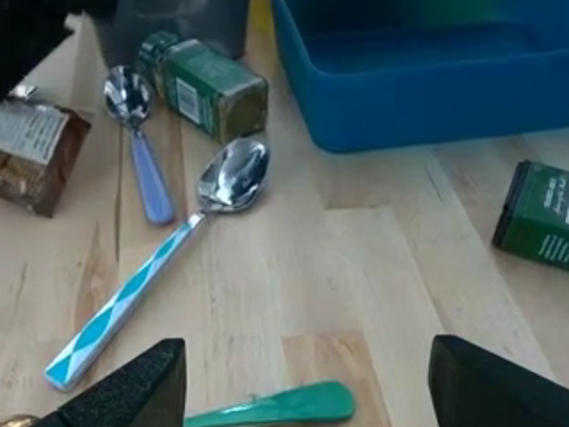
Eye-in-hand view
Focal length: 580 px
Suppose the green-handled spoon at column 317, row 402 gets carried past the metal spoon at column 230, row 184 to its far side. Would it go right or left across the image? left
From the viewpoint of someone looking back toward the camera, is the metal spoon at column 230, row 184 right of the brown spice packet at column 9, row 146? no
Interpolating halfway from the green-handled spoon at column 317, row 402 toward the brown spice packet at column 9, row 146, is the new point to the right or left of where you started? left
